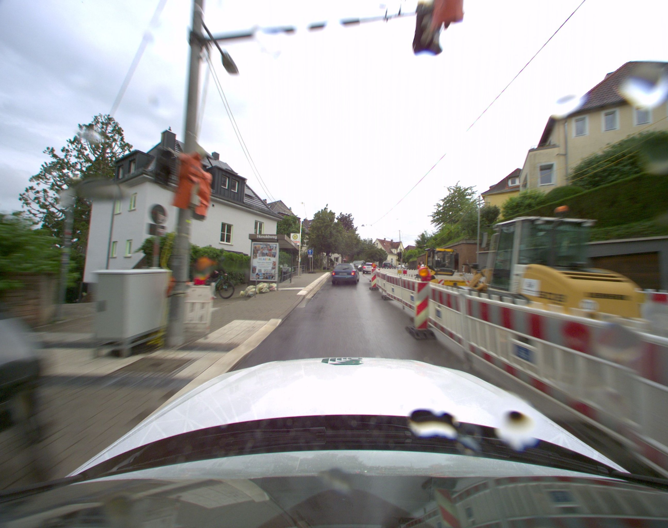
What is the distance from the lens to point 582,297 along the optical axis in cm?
398

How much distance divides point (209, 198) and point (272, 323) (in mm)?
3160

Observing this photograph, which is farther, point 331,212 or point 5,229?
point 331,212

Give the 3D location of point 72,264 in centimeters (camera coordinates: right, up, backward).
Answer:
(-674, -5, -632)

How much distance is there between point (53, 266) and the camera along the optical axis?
5.61m

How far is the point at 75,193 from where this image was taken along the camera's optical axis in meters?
6.07

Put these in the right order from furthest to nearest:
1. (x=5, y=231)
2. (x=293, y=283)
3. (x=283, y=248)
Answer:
(x=283, y=248) → (x=293, y=283) → (x=5, y=231)

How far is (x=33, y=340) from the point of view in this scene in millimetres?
1972

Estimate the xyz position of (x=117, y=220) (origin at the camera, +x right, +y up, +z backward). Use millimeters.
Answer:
(-15127, 2840, -17064)

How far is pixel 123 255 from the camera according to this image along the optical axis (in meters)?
16.0

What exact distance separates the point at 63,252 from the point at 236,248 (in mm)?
14967

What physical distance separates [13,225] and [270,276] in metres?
7.80

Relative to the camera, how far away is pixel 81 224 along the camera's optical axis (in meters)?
37.1

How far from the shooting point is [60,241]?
17.0 feet

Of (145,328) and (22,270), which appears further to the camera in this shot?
(22,270)

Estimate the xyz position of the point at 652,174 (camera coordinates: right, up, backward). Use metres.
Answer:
(10.10, 2.78, -8.04)

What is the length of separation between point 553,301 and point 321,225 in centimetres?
2810

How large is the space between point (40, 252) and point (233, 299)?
5941 millimetres

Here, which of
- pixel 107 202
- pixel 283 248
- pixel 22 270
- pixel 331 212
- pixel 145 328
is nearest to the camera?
pixel 145 328

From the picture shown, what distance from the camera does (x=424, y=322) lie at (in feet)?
17.7

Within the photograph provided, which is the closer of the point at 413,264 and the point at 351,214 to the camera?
the point at 413,264

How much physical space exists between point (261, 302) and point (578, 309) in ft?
27.9

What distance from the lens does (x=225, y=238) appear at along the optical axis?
64.7ft
